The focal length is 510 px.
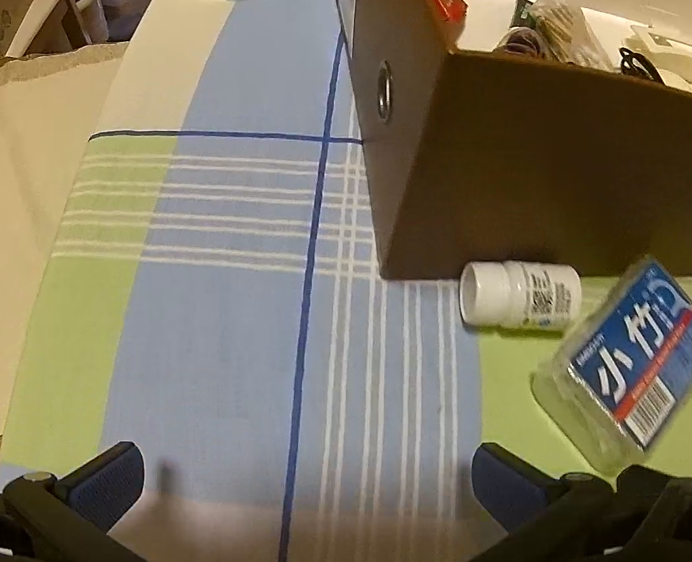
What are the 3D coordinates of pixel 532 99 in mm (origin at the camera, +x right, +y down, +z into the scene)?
(49, -48, 121)

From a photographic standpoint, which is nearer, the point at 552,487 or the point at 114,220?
the point at 552,487

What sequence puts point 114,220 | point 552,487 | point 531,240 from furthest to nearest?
point 114,220, point 531,240, point 552,487

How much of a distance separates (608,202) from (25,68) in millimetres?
846

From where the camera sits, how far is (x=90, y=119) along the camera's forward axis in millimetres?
594

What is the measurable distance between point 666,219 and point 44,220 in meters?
0.597

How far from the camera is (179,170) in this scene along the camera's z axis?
231 mm

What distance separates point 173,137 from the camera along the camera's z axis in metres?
0.241

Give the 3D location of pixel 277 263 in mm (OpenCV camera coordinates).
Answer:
(-29, -8, 212)

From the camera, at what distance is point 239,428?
0.586 feet

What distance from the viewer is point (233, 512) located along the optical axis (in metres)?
0.164

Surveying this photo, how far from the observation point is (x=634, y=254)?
204 mm

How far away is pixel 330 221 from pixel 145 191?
8.9cm

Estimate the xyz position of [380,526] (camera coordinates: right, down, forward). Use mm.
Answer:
(13, 88, 166)

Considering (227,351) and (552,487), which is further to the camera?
(227,351)

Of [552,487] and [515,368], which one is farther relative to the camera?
[515,368]

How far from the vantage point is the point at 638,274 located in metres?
0.192

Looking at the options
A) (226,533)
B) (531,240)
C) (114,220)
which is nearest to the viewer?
(226,533)

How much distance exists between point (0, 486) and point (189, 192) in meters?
0.156

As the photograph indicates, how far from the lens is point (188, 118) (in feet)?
0.811

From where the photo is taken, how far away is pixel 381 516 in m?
0.168

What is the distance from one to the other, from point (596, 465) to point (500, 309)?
7.6cm

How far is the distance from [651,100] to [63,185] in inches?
23.89
